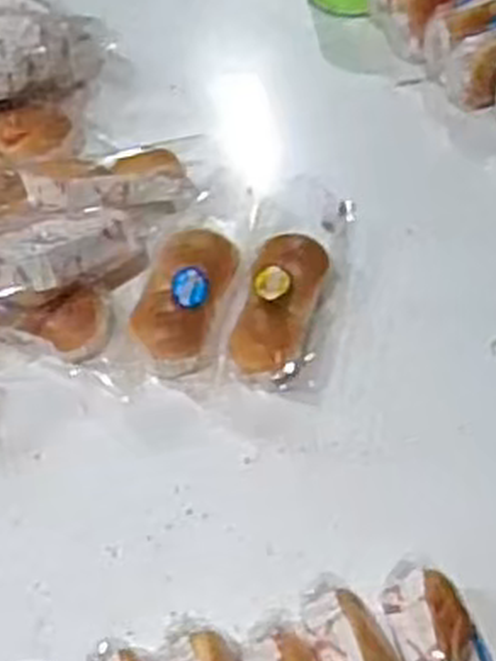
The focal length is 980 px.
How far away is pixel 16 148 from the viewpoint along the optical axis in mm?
887

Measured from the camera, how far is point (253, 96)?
1.03m

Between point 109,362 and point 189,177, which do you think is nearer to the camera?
point 109,362

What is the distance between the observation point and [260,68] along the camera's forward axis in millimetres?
1059

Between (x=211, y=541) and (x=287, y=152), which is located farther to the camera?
(x=287, y=152)

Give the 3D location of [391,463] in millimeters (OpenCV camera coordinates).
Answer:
(108, 101, 747)

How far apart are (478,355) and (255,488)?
0.23 m

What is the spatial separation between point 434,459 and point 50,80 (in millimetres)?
515

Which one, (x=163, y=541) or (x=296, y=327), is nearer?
(x=163, y=541)

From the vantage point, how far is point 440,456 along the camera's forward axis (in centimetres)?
75.4

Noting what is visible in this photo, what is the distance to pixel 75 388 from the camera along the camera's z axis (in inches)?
29.79

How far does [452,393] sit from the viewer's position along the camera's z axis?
788mm

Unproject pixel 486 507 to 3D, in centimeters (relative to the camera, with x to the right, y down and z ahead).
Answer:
(17.4, 13.0, 72.6)

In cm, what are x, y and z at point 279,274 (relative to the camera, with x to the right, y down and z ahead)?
(2.5, -4.5, 78.7)

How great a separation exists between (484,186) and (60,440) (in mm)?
469

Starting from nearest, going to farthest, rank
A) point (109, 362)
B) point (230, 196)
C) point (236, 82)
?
point (109, 362), point (230, 196), point (236, 82)

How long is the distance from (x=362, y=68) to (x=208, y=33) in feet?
0.60

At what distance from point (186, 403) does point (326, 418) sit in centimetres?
11.1

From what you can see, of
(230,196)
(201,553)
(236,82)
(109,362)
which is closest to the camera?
(201,553)

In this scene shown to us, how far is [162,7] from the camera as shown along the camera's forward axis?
3.643 ft

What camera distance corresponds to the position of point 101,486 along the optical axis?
71.7 cm

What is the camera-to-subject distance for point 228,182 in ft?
2.97

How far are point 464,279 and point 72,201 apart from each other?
1.136 ft
